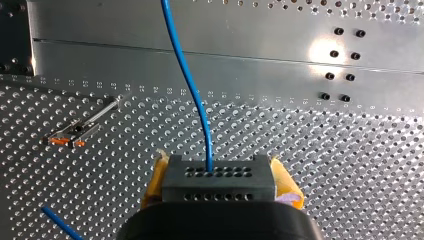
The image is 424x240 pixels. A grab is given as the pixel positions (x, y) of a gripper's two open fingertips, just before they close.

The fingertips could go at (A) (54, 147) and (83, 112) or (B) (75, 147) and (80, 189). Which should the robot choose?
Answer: A

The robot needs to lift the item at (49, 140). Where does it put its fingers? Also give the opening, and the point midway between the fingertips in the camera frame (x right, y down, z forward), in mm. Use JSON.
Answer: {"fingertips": [[54, 115], [91, 148]], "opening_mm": 50, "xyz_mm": [-147, 4, 317]}

